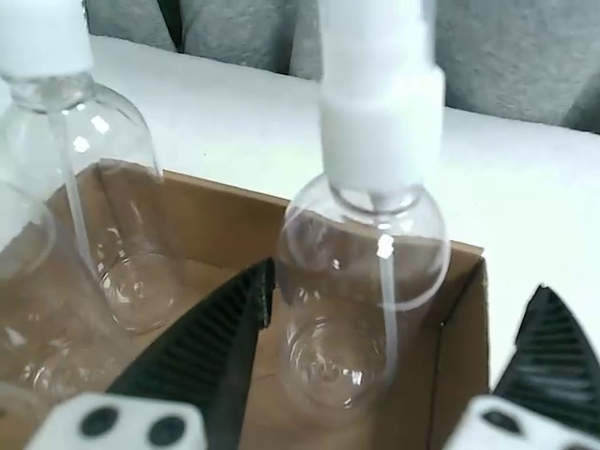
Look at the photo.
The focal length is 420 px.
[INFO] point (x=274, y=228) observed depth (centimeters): 17
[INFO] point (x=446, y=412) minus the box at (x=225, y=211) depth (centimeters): -3
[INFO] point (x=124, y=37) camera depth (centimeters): 33
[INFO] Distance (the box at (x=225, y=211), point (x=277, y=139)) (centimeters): 12
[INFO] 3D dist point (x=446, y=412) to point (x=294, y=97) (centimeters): 23
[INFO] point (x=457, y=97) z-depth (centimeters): 27
